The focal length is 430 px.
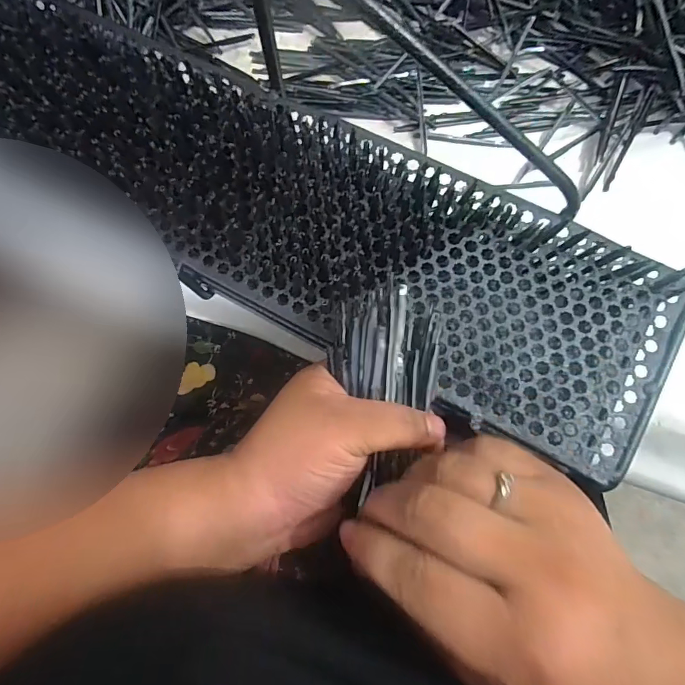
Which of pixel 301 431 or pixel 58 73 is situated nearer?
pixel 301 431

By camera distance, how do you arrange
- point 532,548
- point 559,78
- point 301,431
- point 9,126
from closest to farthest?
point 532,548 → point 301,431 → point 9,126 → point 559,78

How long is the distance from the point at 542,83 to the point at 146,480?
44.1 cm

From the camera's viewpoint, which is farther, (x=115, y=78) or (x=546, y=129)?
(x=546, y=129)

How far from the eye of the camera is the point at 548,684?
0.476ft

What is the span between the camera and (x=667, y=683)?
17.4 centimetres

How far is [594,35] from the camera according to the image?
0.38 metres

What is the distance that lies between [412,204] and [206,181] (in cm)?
13.9

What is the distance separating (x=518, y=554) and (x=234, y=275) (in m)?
0.23

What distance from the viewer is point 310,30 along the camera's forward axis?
16.09 inches

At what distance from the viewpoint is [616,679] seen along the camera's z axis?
15.5 cm

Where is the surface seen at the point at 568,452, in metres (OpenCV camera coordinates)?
(0.133, 0.065, 0.279)

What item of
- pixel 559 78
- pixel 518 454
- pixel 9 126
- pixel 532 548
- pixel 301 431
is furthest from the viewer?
pixel 559 78

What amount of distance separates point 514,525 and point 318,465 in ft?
0.28

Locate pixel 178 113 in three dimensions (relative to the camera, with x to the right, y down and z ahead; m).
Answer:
(-0.114, -0.157, 0.281)

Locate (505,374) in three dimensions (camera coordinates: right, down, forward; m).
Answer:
(0.100, 0.019, 0.285)

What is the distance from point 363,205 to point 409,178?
3.6 cm

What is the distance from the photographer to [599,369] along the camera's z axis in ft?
0.93

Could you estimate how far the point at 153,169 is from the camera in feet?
0.91

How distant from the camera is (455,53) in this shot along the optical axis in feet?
1.26

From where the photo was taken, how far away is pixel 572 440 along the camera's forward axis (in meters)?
0.28

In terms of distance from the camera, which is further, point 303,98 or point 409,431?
point 303,98

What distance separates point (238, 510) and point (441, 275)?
191 mm
